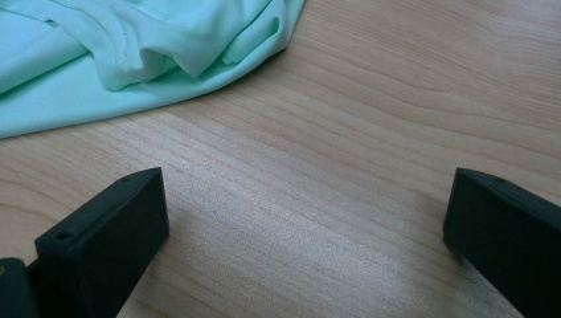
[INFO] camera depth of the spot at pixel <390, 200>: 10.1 centimetres.
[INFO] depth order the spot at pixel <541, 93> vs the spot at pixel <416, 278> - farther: The spot at pixel <541, 93>.
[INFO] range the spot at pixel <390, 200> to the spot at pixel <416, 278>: 2.6 centimetres.
